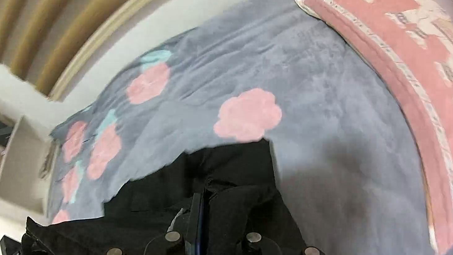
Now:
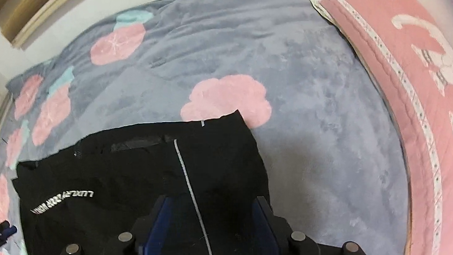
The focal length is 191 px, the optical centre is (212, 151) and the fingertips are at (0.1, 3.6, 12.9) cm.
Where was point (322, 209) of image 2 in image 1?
[337, 182]
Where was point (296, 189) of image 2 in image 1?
[312, 171]
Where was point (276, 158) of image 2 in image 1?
[291, 150]
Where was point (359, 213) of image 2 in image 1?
[372, 179]
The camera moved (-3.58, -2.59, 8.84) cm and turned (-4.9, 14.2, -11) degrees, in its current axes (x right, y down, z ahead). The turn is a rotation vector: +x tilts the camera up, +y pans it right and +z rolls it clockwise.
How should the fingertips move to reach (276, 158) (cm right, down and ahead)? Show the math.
In image 1: (291, 150)
Lens distortion: too large to triangulate
Depth by eye ~ 29.7 cm
Right of the camera ~ 10.2 cm
Down from the camera ~ 1.2 cm
Offset = (right, down, depth) - fingertips = (10.2, 1.2, 29.7) - (0.1, 3.6, 12.9) = (10.1, -2.4, 16.8) cm
Would closing now pinch that exact spot? no
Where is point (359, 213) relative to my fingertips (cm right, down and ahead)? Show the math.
In image 1: (372, 179)
Lens distortion: noticeable, but triangulation still works here
With the camera's turn undone = (372, 179) rotated by (4.9, -14.2, 11) degrees = (298, 181)
Parallax in x = 298 - 359 = -61 px
Pixels from centre = 298 - 212 = 86 px
Depth = (focal length * move right - pixels from centre * move ahead) / parallax = (191 * (-3.58) - 86 * 8.84) / (-61) = (-683.78 - 760.24) / (-61) = -1444.02 / (-61) = 23.7 cm
Right of the camera ~ 24.6 cm
Down from the camera ~ 10.3 cm
Offset = (right, down, depth) - fingertips = (24.6, 10.3, 23.7) - (0.1, 3.6, 12.9) = (24.5, 6.7, 10.8) cm
Would closing now pinch that exact spot? no
